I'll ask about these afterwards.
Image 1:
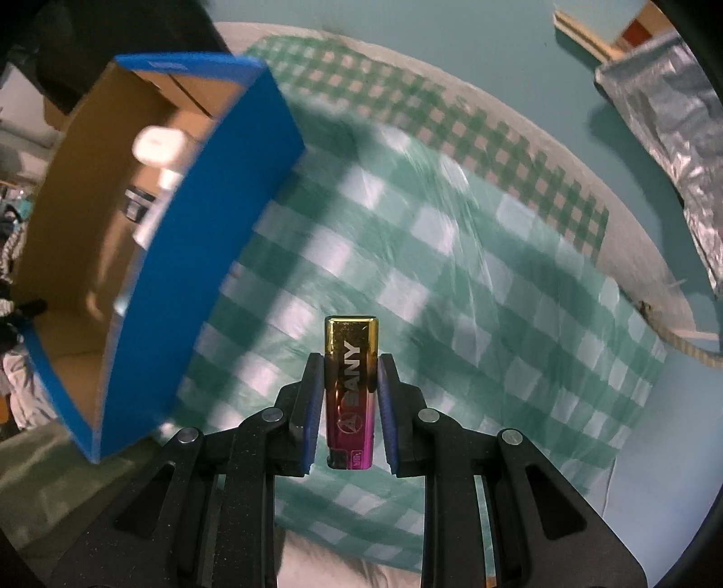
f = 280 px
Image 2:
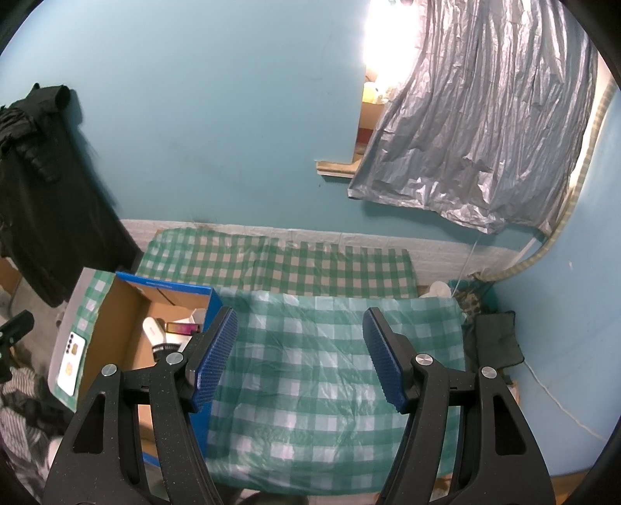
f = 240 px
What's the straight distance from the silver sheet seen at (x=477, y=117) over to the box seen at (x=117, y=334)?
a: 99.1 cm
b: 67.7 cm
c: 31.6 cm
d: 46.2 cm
a
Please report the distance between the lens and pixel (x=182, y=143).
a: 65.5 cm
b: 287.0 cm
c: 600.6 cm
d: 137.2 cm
a
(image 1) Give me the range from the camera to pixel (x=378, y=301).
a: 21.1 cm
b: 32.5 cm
a
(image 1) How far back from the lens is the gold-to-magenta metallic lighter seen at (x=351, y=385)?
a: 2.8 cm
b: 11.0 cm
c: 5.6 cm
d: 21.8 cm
b
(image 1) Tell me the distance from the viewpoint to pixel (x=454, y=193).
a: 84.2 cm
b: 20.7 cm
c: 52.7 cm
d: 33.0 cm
b
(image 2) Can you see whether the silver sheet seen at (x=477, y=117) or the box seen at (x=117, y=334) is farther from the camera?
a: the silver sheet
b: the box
a
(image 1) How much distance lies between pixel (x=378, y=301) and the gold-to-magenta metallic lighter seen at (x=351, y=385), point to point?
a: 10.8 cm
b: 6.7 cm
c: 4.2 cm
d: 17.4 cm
a
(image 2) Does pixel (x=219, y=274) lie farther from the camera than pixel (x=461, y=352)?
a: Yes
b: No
a
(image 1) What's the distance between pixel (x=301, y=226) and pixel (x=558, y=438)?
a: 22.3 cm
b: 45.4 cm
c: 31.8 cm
c
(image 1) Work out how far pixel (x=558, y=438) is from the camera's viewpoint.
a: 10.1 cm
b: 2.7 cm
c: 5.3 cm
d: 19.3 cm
d
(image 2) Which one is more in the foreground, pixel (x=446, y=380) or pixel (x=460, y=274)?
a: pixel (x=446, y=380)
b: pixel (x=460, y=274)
a
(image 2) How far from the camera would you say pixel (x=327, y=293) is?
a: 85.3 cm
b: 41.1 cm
a
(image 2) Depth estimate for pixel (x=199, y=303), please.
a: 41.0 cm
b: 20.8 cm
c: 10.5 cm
a
